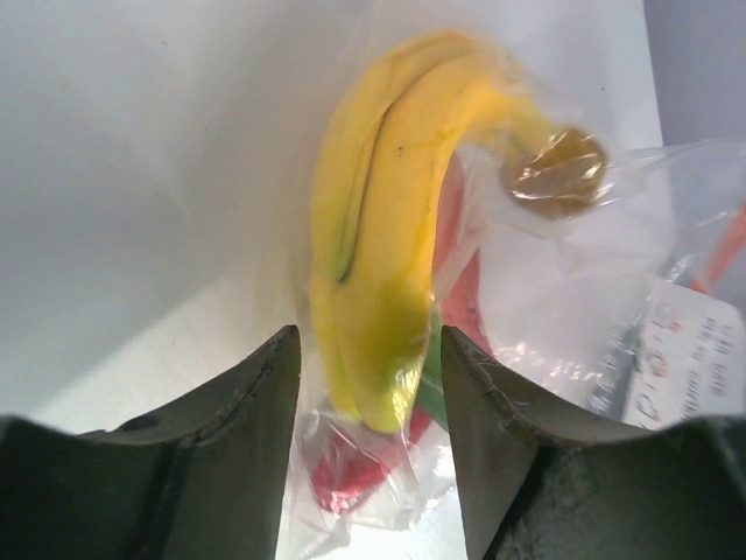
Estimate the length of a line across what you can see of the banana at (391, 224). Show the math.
Real size ~ 13.5 cm
Edge pixels: (321, 358), (483, 52)
Size in pixels = sqrt((483 - 321)**2 + (358 - 52)**2) = 346 px
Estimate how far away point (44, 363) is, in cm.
13.8
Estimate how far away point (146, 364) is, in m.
0.16
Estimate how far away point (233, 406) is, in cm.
8.3
